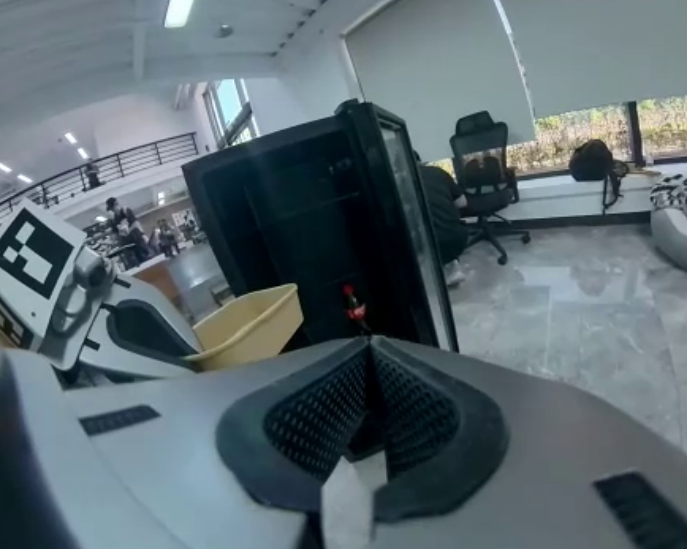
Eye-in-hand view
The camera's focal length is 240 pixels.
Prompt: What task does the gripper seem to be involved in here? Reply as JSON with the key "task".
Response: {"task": "moving a drink bottle between a dark open cabinet and a yellow bin"}

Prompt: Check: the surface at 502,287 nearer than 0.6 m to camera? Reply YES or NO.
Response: NO.

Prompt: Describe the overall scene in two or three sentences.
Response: A gripper with dark, perforated fingers is in the foreground of a bright indoor space with a shiny grey floor. Ahead of it is an open black cabinet with a small bottle inside, next to a pale yellow bin. People, an office chair and windows with lowered blinds can be seen in the background.

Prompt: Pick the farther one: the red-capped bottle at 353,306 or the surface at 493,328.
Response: The surface at 493,328.

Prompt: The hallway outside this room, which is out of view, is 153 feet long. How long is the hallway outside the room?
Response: The hallway is 153 feet long.

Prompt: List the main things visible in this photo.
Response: There is a gripper, an open black cabinet, a bottle, a yellow bin, a black-and-white marker, an office chair, a backpack, window blinds, a railing and some people.

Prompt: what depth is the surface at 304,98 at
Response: Around 2.60 m.

